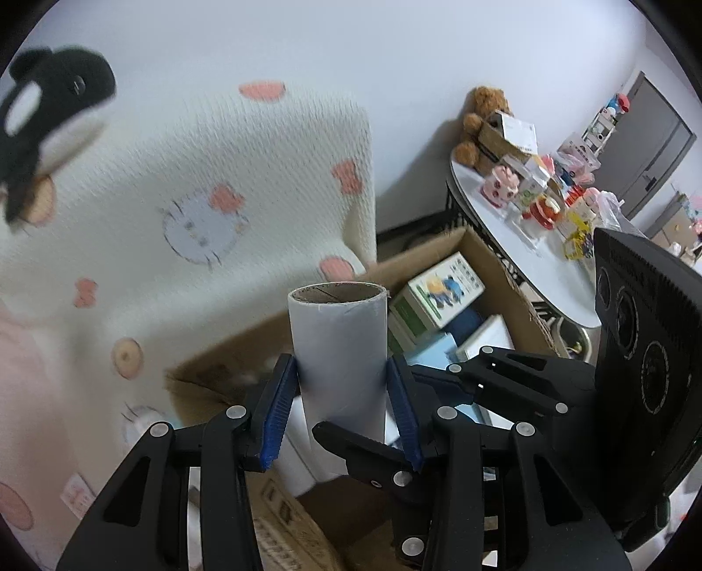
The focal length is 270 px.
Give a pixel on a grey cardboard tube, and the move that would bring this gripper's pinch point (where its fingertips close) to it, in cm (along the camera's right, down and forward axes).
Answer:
(340, 347), offset (-0.2, -1.3, -2.8)

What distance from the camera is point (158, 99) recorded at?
0.591 ft

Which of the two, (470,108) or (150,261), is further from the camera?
(470,108)

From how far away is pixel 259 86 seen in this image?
0.225m

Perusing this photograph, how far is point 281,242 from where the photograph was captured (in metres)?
0.384

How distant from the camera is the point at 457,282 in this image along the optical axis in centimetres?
24.5

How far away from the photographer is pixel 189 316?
0.333m

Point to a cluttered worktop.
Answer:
(518, 233)

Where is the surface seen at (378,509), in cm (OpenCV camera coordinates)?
(4.0, 25.8, 24.3)

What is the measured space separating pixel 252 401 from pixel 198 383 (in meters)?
0.097

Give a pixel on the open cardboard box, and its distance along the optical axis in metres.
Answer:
[478,251], 0.253 metres

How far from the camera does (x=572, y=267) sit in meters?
0.531

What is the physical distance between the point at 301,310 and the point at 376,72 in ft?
1.529

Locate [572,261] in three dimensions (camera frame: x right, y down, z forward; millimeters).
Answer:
(629, -86, 545)

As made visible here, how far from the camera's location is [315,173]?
315mm

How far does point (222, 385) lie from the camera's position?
183 millimetres

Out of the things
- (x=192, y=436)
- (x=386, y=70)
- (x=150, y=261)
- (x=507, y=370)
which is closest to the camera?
(x=192, y=436)

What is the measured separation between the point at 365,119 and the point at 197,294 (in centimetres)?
32.8

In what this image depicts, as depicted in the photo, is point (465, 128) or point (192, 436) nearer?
point (192, 436)

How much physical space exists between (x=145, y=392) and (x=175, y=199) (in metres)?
0.251
